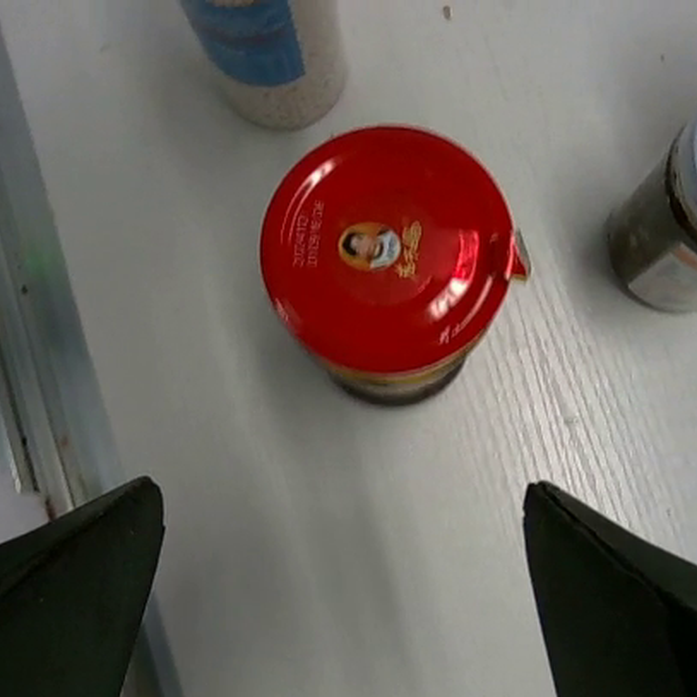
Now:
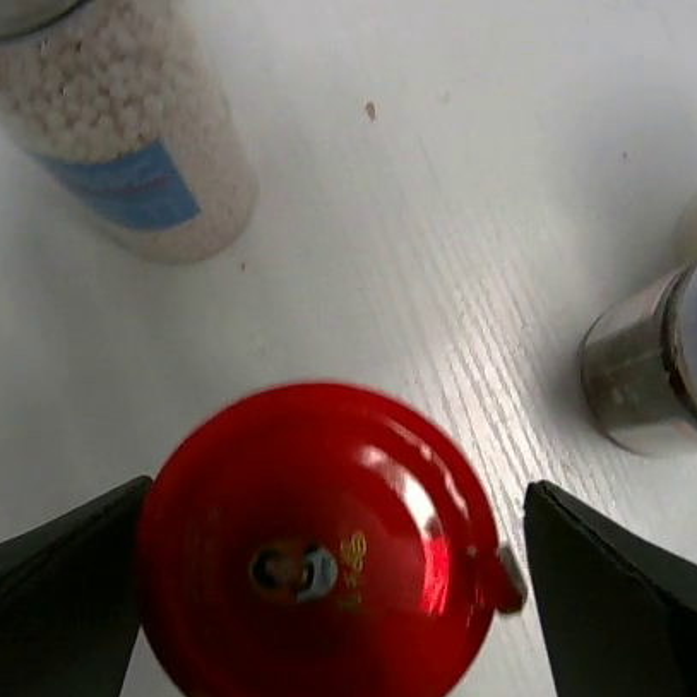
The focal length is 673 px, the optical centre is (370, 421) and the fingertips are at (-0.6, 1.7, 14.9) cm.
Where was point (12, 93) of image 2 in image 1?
out of view
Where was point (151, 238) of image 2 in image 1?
[263, 96]
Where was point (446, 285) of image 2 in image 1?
[499, 158]
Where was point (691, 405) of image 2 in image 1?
[689, 228]
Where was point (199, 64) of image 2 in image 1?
out of view
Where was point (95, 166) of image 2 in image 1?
[235, 10]
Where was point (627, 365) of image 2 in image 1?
[640, 207]
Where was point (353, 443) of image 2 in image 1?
[414, 163]
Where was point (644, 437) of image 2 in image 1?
[654, 279]
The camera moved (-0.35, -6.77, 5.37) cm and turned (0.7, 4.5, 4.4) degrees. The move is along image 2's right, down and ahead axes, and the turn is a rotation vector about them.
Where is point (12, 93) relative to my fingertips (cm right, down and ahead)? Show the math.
Match in image 1: out of view, so can't triangulate
Depth ≈ 14.1 cm
Right of the camera ≈ -7.6 cm
Down from the camera ≈ -7.0 cm
Offset = (right, down, depth) − fingertips = (-7.6, -7.0, 14.1) − (-0.6, 1.7, 14.9) = (-7.0, -8.7, -0.8) cm
Between the fingers? no
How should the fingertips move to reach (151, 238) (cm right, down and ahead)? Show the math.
Match in image 1: (263, 96)
Lens distortion: small
Without the rotation = (263, 96) rotated by (-0.7, -4.5, -4.4) degrees = (184, 112)
Shift in y = 112 − 238 = -126 px
Pixels from centre = 112 − 421 = -309 px
Depth = (focal length × move down − pixels from centre × move ahead) / shift = (673 × (-6.77) − (-309) × 5.37) / (-126) = (-4556.21 − (-1659.33)) / (-126) = -2896.88 / (-126) = 23.0 cm
Right of the camera = (x − centre x) × depth / focal length = (151 − 370) × 23.0 / 673 = -7.5 cm
Down from the camera = (y − centre y) × depth / focal length = (238 − 421) × 23.0 / 673 = -6.3 cm
Offset = (right, down, depth) − fingertips = (-7.5, -6.3, 23.0) − (-0.6, 1.7, 14.9) = (-6.9, -8.0, 8.1) cm
Between the fingers? no
